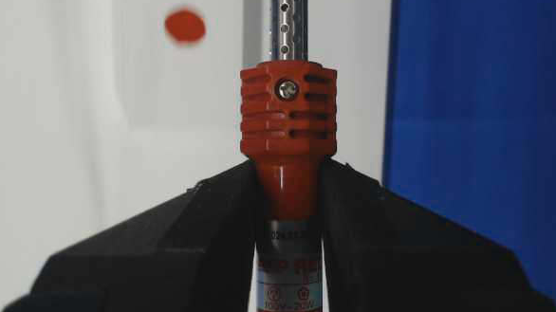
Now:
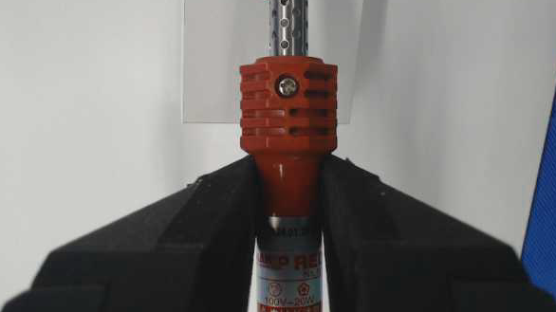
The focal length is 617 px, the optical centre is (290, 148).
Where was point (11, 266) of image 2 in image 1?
[10, 240]
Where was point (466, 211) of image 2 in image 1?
hidden
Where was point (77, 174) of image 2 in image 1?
[56, 171]
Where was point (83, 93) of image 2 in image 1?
[60, 113]
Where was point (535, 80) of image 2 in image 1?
[372, 93]
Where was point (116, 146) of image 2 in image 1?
[83, 149]
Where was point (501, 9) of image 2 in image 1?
[342, 47]
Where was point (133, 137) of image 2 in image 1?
[95, 143]
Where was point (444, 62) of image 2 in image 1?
hidden
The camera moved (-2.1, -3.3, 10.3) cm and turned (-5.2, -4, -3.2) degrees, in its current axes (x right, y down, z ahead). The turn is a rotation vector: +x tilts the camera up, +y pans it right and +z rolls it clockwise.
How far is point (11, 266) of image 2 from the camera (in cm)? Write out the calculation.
Match in image 1: (10, 240)
Lens distortion: small
With the camera's turn undone = (10, 240) rotated by (5.2, 4, 3.2) degrees = (59, 168)
Parallax in y = 168 - 266 = -98 px
Pixels from centre = 168 - 148 = 20 px
Depth = (focal length * move down - pixels from centre * move ahead) / parallax = (617 * (-3.3) - 20 * 10.3) / (-98) = (-2036.1 - 206) / (-98) = -2242.1 / (-98) = 22.9 cm
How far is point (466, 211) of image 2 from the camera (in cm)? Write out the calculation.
Match in image 1: hidden, so can't triangulate
Estimated depth ~ 25.1 cm
